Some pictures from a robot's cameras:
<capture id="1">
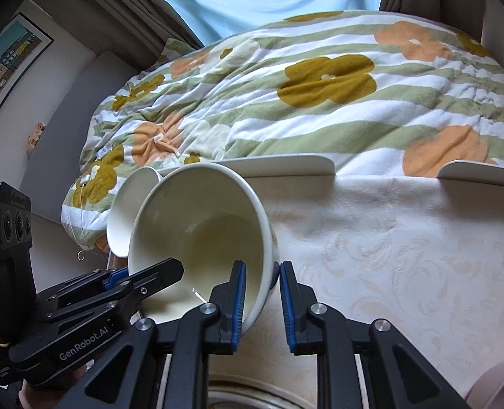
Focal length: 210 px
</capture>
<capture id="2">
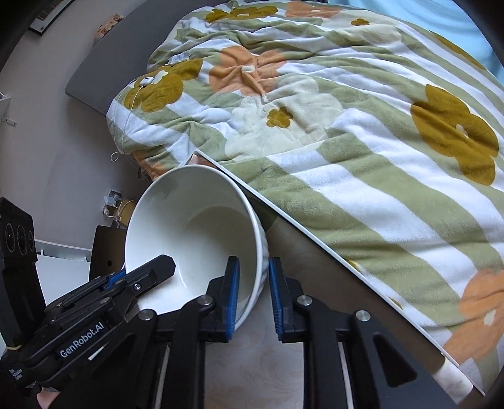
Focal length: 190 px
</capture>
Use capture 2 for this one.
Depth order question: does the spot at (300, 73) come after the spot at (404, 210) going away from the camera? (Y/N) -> Y
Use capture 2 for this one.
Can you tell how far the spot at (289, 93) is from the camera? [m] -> 0.390
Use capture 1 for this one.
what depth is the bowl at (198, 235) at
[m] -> 0.164
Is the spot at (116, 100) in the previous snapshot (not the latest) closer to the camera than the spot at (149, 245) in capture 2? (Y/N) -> N
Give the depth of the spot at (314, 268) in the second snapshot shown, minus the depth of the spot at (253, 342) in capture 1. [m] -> -0.051
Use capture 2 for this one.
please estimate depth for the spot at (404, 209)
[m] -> 0.241
